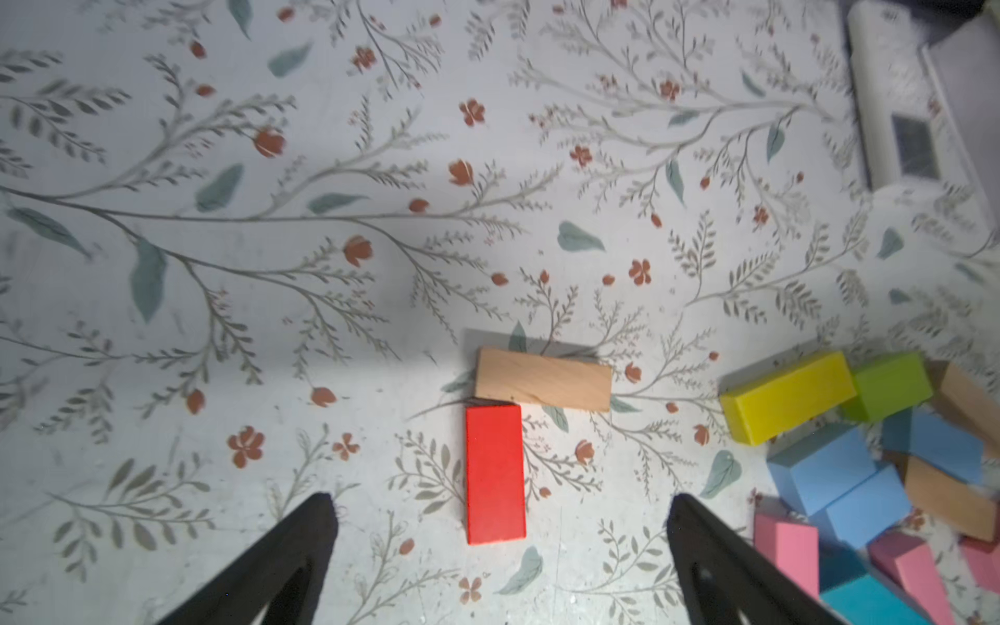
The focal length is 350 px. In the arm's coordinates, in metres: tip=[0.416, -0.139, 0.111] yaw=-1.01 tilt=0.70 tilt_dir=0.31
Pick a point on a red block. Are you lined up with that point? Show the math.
Red block: pixel (495, 473)
Where the gripper would land, going straight down: (466, 455)
Gap right in the image: about 0.014 m
Gap up in the image: about -0.009 m
Image right, in the arm's axes = (cos(yaw), sin(yaw)) = (cos(-1.01), sin(-1.01)) = (0.532, -0.847)
Image up, in the arm's axes = (-sin(yaw), cos(yaw)) = (0.847, 0.532)
Move = gap right * image right + gap up * image up = 0.014 * (0.532, -0.847) + (-0.009) * (0.847, 0.532) = (0.000, -0.017) m
New position = tip + move = (0.416, -0.139) + (0.000, -0.017) = (0.416, -0.156) m
Length of the move = sqrt(0.000^2 + (-0.017)^2) = 0.017 m
Lined up (within 0.02 m)? 0.017 < 0.02, so yes
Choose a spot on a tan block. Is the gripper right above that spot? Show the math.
Tan block: pixel (543, 386)
Where the gripper would land, going straight down: (466, 455)
Gap right in the image: about 0.041 m
Gap up in the image: about 0.031 m
Image right, in the arm's axes = (cos(yaw), sin(yaw)) = (cos(-1.01), sin(-1.01)) = (0.532, -0.847)
Image up, in the arm's axes = (-sin(yaw), cos(yaw)) = (0.847, 0.532)
Move = gap right * image right + gap up * image up = 0.041 * (0.532, -0.847) + 0.031 * (0.847, 0.532) = (0.048, -0.018) m
New position = tip + move = (0.416, -0.139) + (0.048, -0.018) = (0.464, -0.157) m
Length of the move = sqrt(0.048^2 + (-0.018)^2) = 0.051 m
Lined up (within 0.02 m)? 0.051 >= 0.02, so no
